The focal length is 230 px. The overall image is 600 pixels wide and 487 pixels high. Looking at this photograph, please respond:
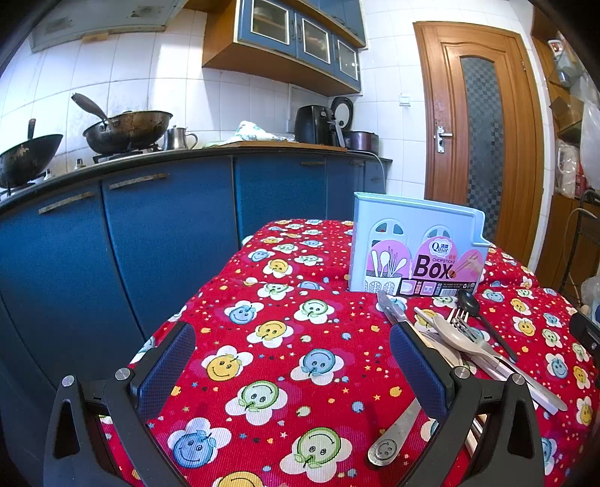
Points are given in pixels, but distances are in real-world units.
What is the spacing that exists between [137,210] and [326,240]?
444mm

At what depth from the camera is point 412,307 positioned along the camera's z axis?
8.89 inches

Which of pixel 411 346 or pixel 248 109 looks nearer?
pixel 411 346

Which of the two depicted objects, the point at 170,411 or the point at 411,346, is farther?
the point at 170,411

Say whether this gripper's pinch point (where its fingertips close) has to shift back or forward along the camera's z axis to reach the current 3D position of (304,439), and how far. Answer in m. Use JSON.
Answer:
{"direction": "back", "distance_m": 0.023}

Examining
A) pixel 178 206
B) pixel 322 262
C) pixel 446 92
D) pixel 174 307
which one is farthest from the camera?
pixel 446 92

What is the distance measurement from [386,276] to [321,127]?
1.143 m

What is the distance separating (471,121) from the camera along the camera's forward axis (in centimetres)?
93.6

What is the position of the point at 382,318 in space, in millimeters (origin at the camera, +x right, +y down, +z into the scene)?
(88, 63, 217)

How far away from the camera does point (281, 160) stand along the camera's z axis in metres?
0.750

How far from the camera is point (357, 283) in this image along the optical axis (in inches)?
10.48

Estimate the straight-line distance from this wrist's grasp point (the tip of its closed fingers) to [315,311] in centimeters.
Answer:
10.6

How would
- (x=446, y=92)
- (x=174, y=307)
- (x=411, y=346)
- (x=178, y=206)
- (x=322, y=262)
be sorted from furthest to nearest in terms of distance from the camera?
(x=446, y=92), (x=174, y=307), (x=178, y=206), (x=322, y=262), (x=411, y=346)

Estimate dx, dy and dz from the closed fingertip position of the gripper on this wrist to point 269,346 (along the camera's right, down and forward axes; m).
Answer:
(-0.022, 0.042, 0.055)

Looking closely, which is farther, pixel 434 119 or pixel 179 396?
pixel 434 119

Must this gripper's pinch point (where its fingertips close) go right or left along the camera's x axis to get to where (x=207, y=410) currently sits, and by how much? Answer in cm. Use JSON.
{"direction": "left", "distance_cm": 5.8}

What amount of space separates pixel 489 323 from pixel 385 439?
0.559 feet

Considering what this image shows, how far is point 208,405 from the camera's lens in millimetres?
126

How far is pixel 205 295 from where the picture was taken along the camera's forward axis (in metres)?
0.256

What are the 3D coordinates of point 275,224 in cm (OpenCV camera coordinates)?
(-4.7, -7.4, 53.9)

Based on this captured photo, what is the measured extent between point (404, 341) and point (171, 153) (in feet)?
1.950

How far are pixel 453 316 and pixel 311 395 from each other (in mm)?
171

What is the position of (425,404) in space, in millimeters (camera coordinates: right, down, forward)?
(49, 56, 64)

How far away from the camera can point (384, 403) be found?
12.7cm

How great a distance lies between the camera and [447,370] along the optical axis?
0.208 feet

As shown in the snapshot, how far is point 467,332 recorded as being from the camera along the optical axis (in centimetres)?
17.0

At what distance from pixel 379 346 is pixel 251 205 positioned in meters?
0.624
